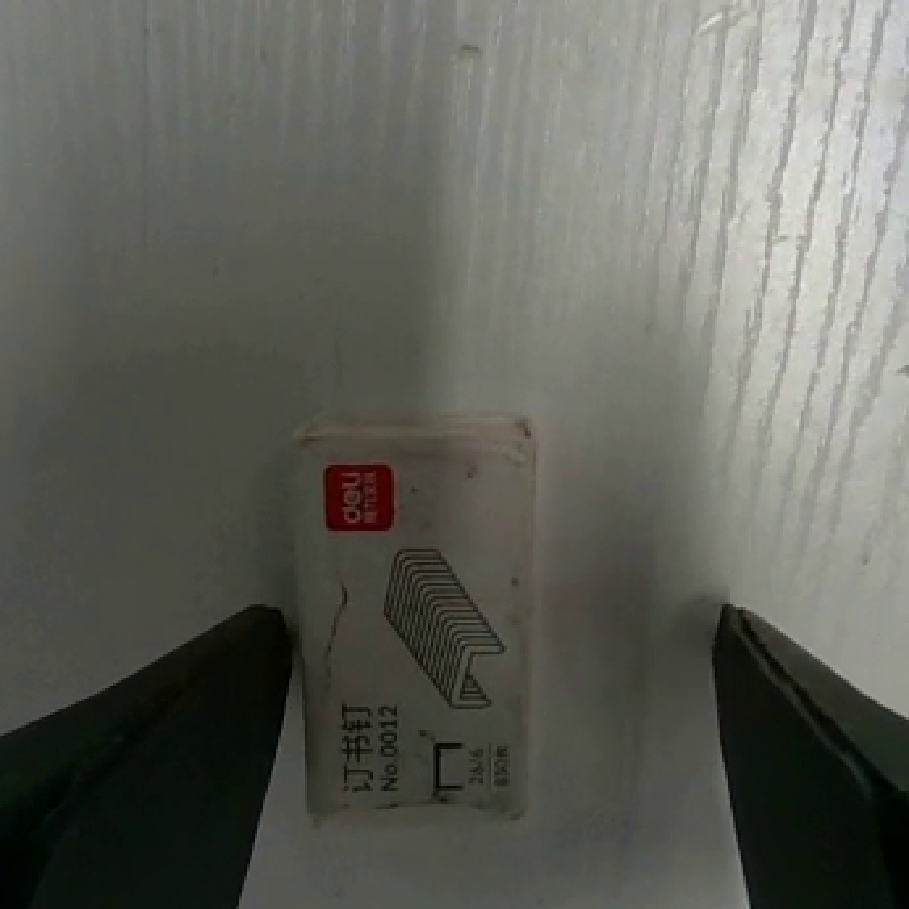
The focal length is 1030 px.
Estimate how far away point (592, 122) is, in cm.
13.1
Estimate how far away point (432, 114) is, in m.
0.13
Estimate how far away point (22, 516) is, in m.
0.14
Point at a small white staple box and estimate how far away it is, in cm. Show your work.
Location: (416, 513)
Edge pixels: (415, 426), (415, 807)
Size in pixels = 807 - 426 = 381 px
Real size ~ 5.2 cm
Depth = focal length * real size / size in pixels = 1030 * 5.2 / 381 = 14.1 cm
